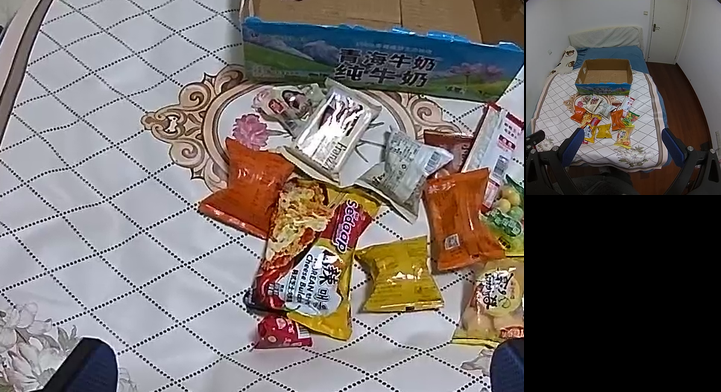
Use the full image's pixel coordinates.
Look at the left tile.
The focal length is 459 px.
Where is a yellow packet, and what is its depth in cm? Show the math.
Pixel: (398, 276)
Opposite edges: (391, 243), (404, 312)
Apparent span = sqrt((404 - 391)^2 + (312 - 243)^2) = 70 px
Physical span ≈ 6.4 cm
Depth = focal length * physical span / apparent span = 459 * 6.4 / 70 = 42.0 cm
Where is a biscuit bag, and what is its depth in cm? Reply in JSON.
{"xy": [498, 302], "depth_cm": 38.3}
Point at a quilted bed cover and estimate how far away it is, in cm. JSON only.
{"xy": [90, 149], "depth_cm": 41.0}
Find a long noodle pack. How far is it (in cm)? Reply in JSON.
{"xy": [317, 257], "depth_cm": 40.0}
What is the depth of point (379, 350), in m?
0.375
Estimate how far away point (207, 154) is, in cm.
42.4
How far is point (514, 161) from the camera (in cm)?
43.5
